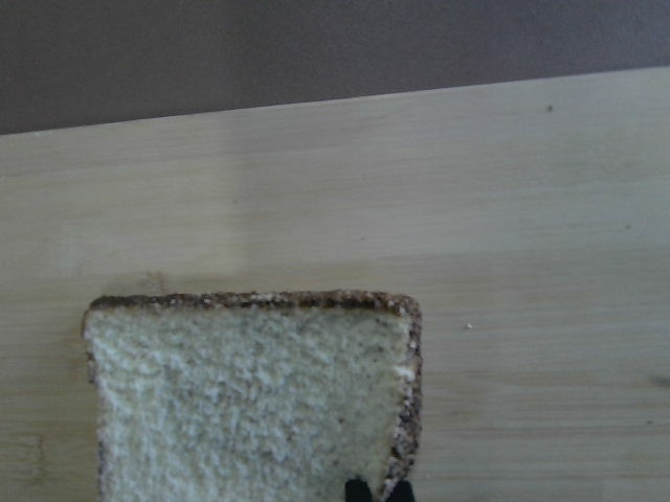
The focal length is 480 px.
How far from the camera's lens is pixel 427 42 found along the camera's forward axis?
172 millimetres

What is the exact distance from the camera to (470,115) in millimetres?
160

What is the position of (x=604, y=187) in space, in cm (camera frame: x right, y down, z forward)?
(8.6, -2.0, 15.4)

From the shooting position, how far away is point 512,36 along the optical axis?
16.9cm

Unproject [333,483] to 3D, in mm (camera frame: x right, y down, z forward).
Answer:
(-1, 72, 148)

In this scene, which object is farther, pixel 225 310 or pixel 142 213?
pixel 142 213

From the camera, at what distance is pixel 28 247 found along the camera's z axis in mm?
176

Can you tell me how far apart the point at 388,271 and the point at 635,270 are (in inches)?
3.07

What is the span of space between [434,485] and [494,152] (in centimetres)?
11.2

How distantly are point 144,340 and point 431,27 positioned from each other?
14.5cm

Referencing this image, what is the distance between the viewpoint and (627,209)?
0.503 ft

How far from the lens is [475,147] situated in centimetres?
15.9

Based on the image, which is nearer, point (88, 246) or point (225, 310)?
point (225, 310)

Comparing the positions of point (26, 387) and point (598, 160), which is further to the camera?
point (26, 387)

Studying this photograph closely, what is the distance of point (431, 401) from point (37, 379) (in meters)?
0.141

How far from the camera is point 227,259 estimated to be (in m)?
0.167

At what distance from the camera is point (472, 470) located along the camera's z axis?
0.158m

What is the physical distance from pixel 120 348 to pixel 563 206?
0.489ft

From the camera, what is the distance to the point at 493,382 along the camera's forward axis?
157 millimetres

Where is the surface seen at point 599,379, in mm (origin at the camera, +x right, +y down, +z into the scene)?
(84, 42, 154)

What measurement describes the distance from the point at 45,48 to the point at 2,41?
1.9 cm
